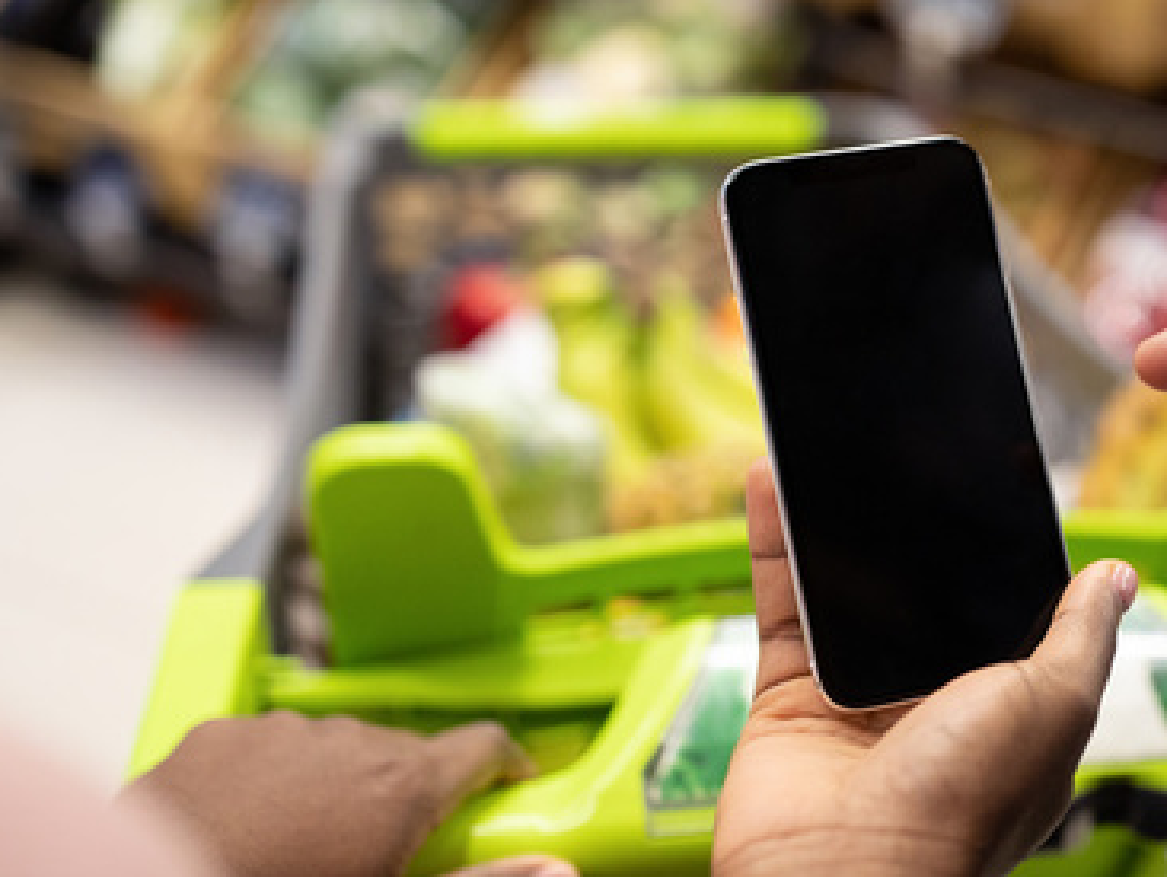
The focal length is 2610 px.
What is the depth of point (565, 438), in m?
1.002
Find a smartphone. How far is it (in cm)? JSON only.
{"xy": [894, 412], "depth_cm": 71.0}
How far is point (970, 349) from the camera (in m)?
0.722
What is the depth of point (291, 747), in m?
0.763
